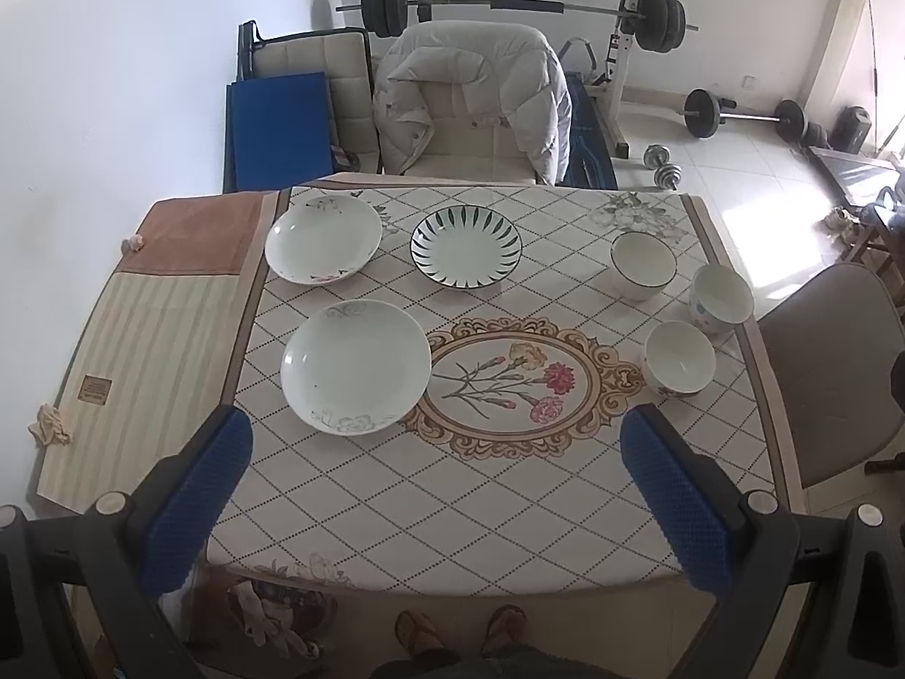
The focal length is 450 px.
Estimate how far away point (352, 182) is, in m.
0.880
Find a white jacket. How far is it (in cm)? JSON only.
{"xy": [469, 101], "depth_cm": 125.6}
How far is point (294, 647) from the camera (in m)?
0.741
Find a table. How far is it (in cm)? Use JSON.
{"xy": [505, 523], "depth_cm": 48.1}
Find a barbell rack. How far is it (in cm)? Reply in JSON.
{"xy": [520, 6], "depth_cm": 174.9}
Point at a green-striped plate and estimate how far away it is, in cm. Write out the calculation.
Location: (466, 244)
Edges: (409, 246), (522, 246)
Size in the image = 522 - 409 = 113 px
True size ≈ 18.9 cm
Distance = focal length · true size / size in the image = 450 · 18.9 / 113 = 75.3 cm
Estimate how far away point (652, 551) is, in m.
0.436
